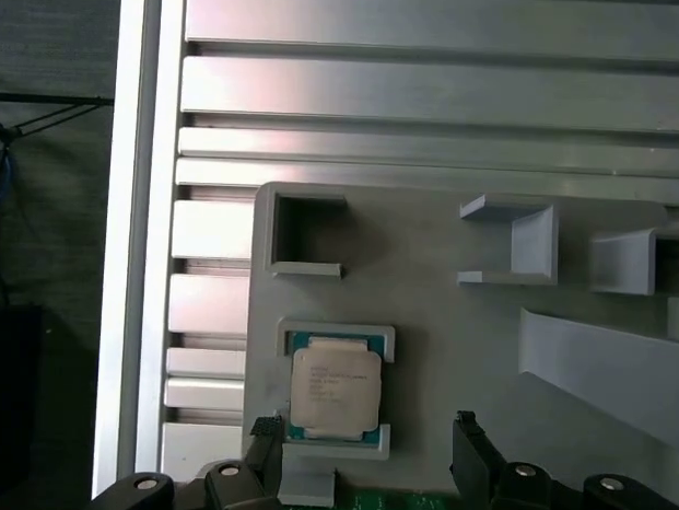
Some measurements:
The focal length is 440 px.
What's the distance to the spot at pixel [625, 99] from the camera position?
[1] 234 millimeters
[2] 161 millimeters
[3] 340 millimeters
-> [1]
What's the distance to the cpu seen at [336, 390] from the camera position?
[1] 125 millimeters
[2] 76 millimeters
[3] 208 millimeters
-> [3]
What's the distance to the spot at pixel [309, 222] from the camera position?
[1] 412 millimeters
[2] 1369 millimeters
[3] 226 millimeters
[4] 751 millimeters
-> [3]
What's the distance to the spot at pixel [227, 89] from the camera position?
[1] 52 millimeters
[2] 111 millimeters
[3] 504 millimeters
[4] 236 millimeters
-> [4]
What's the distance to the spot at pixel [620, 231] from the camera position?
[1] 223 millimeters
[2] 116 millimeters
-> [1]
